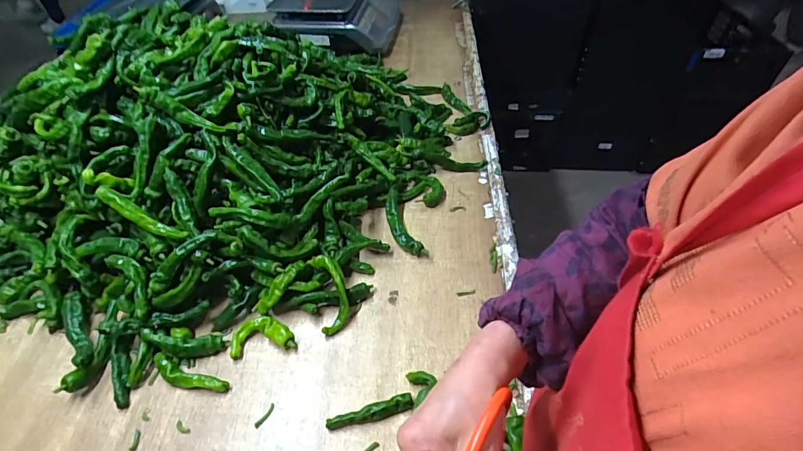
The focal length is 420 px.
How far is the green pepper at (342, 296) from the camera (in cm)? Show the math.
Endpoints: (322, 254), (338, 332)
Actual size: about 11.5 cm
Apparent size = sqrt((338 - 322)^2 + (332 - 254)^2) = 80 px
Distance = focal length * actual size / apparent size = 420 * 11.5 / 80 = 60.4 cm
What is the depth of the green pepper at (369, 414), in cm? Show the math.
Endpoints: (327, 428), (413, 398)
Actual size: about 11.1 cm
Apparent size = sqrt((413 - 327)^2 + (428 - 398)^2) = 91 px
Distance = focal length * actual size / apparent size = 420 * 11.1 / 91 = 51.2 cm
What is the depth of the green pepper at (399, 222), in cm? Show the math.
Endpoints: (390, 188), (424, 256)
Actual size: about 13.2 cm
Apparent size = sqrt((424 - 390)^2 + (256 - 188)^2) = 76 px
Distance = focal length * actual size / apparent size = 420 * 13.2 / 76 = 72.9 cm
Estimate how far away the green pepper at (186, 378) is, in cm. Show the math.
Endpoints: (153, 356), (229, 390)
Actual size: about 10.8 cm
Apparent size = sqrt((229 - 153)^2 + (390 - 356)^2) = 83 px
Distance = focal length * actual size / apparent size = 420 * 10.8 / 83 = 54.7 cm
